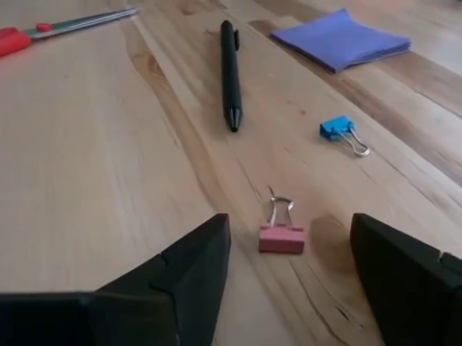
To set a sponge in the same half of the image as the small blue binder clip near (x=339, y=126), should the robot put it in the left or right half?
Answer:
right
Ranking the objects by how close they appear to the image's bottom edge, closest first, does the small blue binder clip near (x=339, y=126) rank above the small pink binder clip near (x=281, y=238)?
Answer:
no
